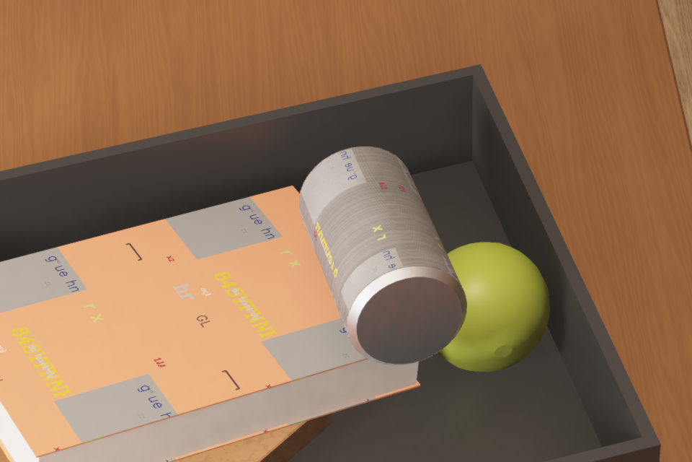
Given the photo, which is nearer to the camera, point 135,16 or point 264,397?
point 264,397

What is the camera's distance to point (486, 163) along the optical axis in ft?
5.029

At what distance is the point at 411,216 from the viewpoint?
4.552ft

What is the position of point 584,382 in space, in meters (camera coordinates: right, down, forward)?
(0.132, 0.084, 1.422)

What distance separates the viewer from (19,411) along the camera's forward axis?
1333mm

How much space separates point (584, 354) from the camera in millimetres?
1407

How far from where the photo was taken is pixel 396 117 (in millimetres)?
1524

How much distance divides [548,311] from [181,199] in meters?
0.238

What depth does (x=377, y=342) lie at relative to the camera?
1366 millimetres

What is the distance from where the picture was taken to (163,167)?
4.919 ft

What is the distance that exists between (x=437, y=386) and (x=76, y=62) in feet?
1.171

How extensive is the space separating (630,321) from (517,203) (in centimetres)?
9.4

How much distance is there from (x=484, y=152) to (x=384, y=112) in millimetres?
66

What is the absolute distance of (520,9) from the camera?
1.666m

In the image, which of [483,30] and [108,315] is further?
[483,30]

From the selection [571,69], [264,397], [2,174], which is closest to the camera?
[264,397]

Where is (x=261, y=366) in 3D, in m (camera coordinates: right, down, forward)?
(-0.045, 0.072, 1.376)
